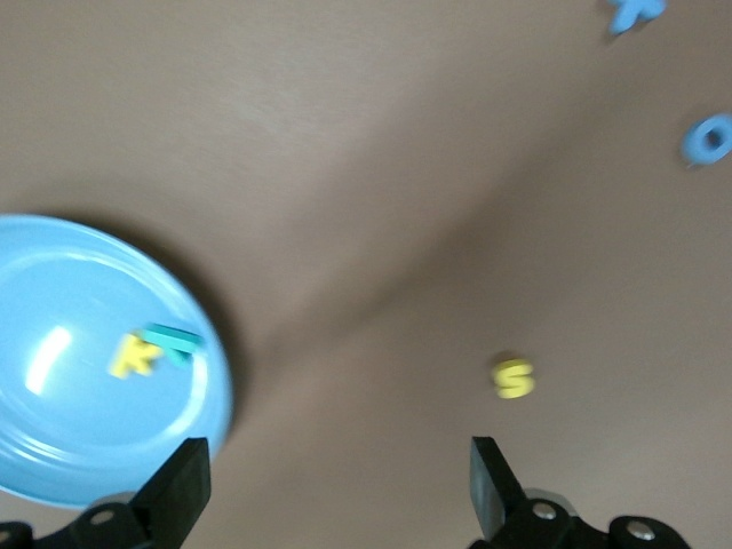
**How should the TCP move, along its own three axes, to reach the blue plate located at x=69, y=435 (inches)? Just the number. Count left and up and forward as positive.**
+7.6, -2.2, +5.1

